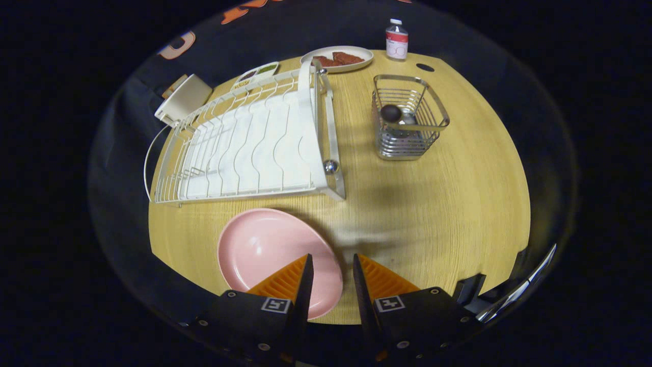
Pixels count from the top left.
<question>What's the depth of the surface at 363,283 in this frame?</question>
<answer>It's roughly 9.2 centimeters from the lens.</answer>
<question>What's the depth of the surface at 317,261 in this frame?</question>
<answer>It's roughly 18.5 centimeters from the lens.</answer>
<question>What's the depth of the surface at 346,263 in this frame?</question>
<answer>It's roughly 19.2 centimeters from the lens.</answer>
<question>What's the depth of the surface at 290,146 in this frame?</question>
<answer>It's roughly 24.7 centimeters from the lens.</answer>
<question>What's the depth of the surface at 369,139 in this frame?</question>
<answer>It's roughly 23.4 centimeters from the lens.</answer>
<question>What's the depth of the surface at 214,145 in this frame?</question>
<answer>It's roughly 27.8 centimeters from the lens.</answer>
